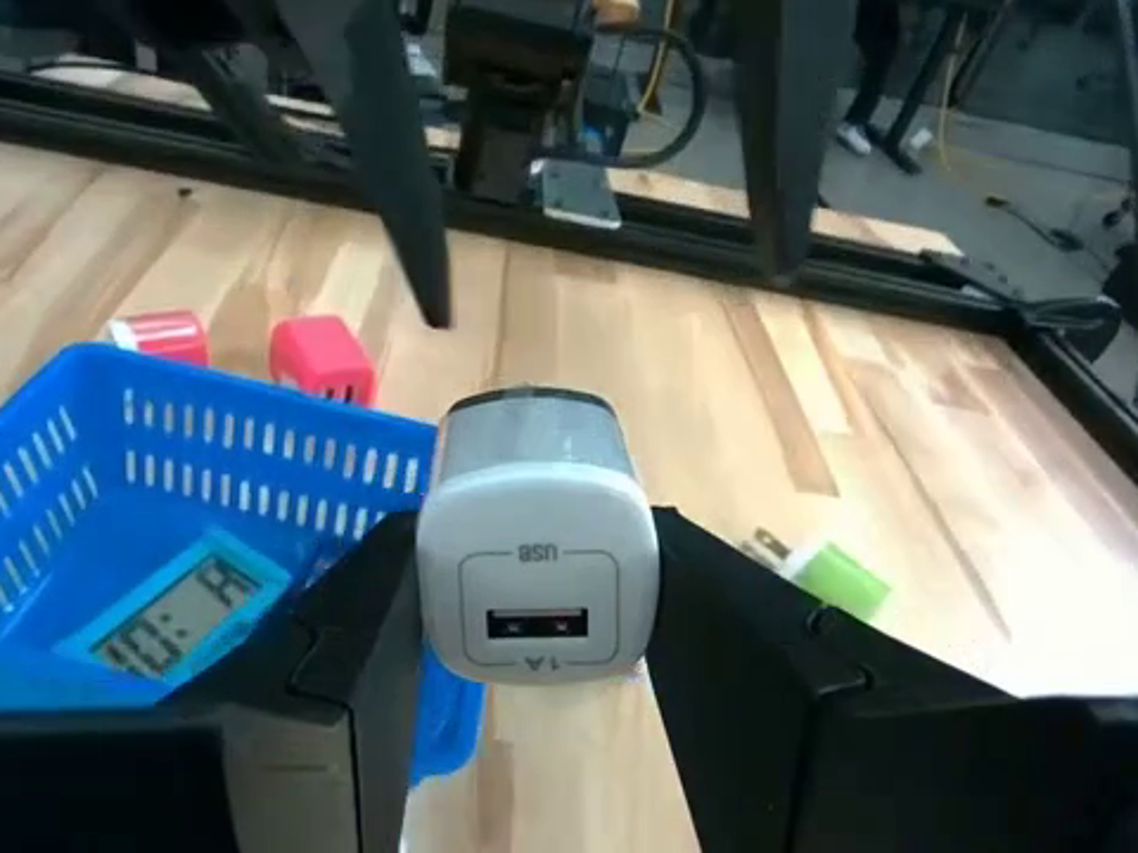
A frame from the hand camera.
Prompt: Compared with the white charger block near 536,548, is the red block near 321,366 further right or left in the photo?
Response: left

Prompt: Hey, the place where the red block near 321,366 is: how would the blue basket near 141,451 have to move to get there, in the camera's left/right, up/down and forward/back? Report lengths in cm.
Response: right 5.5, then up 3.2, then forward 4.0

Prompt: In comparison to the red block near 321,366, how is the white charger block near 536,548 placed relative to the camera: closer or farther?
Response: closer

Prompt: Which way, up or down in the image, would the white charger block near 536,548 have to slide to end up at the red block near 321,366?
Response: up

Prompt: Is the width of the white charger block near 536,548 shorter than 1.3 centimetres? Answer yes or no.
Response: no

